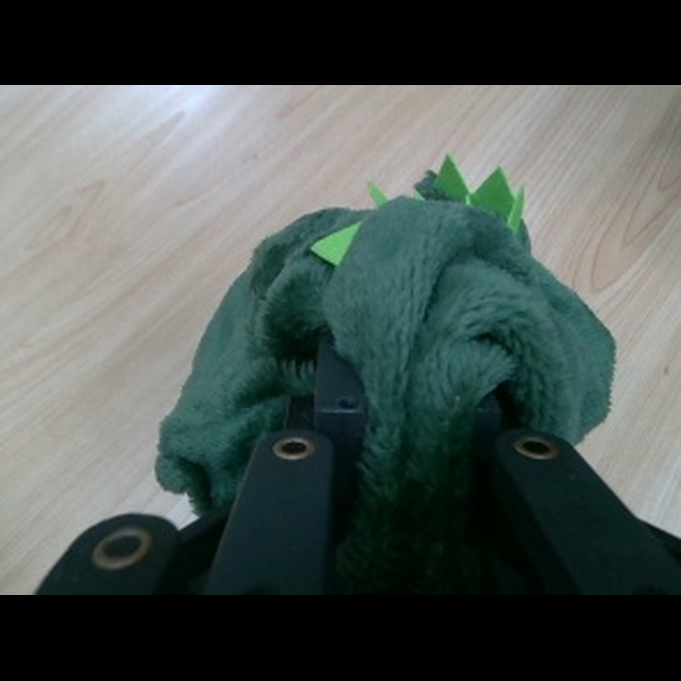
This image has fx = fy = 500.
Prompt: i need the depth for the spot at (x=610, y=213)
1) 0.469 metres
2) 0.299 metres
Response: 2) 0.299 metres

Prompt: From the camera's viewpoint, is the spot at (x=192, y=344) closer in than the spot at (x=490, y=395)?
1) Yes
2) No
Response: 2) No

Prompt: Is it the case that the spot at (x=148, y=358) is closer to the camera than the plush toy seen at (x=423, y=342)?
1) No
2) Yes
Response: 1) No

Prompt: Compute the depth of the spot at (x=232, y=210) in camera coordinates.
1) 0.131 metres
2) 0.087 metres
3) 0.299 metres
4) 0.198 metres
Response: 3) 0.299 metres

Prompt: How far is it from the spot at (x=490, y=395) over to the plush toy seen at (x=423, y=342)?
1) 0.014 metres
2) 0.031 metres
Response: 1) 0.014 metres

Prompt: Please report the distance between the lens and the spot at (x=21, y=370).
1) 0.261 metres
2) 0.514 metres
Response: 1) 0.261 metres

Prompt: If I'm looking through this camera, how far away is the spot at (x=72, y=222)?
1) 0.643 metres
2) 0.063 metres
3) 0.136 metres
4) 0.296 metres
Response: 4) 0.296 metres

